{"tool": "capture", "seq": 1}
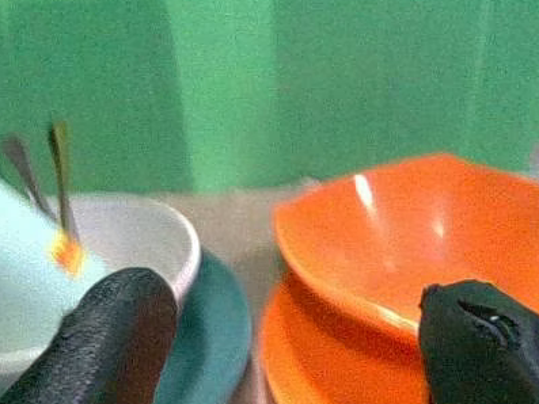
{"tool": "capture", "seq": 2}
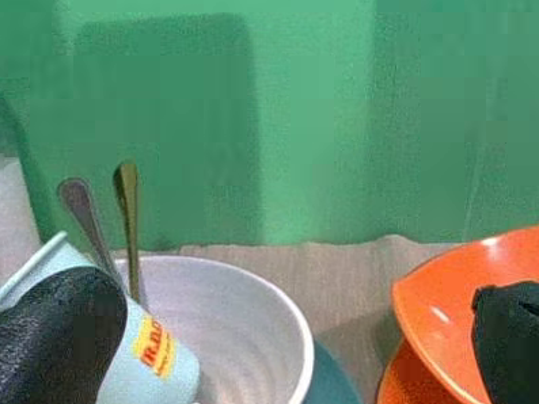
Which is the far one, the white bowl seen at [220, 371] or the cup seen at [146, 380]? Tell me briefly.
The white bowl lies farther out.
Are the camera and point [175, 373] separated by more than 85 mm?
yes
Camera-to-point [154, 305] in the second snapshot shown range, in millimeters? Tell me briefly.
297 mm, roughly.
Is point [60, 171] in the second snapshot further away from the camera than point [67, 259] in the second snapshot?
yes
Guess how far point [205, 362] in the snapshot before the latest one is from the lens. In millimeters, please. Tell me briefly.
Close to 278 mm.
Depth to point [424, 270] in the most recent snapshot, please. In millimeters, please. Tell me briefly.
Point [424, 270] in the most recent snapshot sits about 297 mm away.
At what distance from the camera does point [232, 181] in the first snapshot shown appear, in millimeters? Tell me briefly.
Roughly 513 mm from the viewpoint.
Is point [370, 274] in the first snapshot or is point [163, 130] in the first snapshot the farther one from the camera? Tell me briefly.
That's point [163, 130] in the first snapshot.
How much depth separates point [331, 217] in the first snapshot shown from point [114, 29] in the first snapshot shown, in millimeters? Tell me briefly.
Roughly 95 mm farther from the camera.
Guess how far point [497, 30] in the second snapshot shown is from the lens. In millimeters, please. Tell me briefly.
386 mm or so.
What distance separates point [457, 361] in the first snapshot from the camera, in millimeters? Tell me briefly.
Looks like 85 mm.
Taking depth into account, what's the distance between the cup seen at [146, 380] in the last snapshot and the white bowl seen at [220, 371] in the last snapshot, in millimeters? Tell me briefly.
The distance is about 79 mm.
